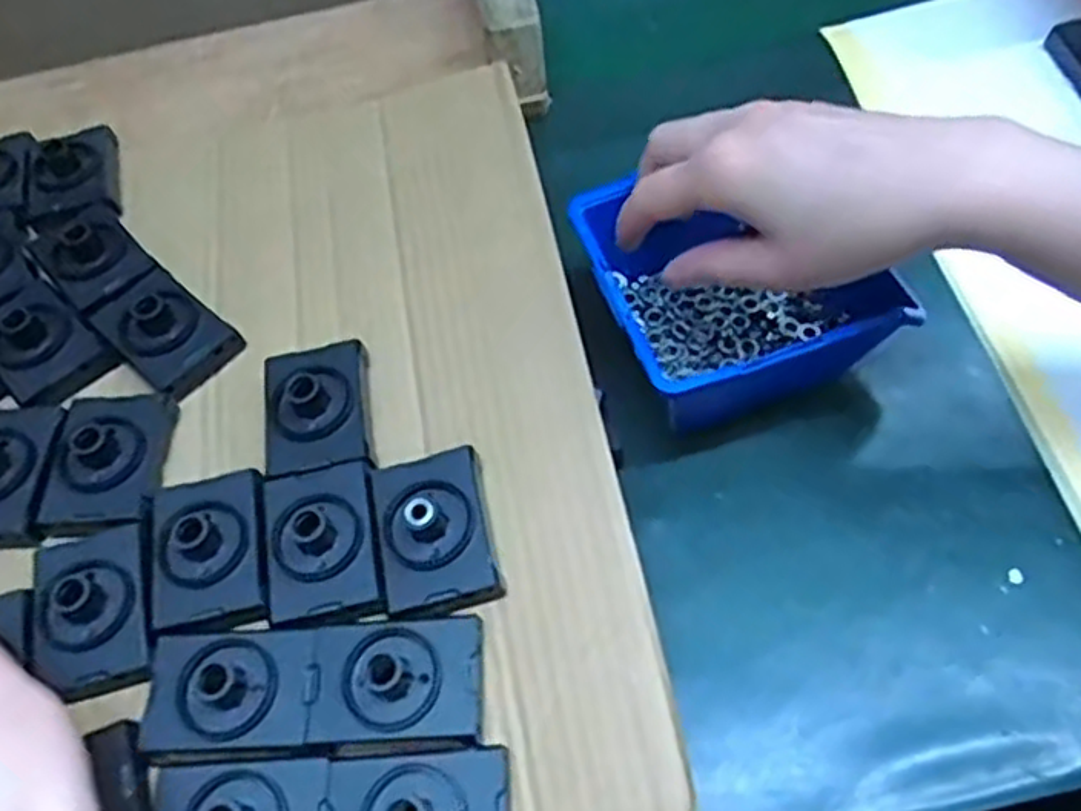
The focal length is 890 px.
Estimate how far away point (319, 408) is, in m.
0.35
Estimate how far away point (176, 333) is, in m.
0.38
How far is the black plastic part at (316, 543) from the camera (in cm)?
33.6
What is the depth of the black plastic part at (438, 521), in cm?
33.0
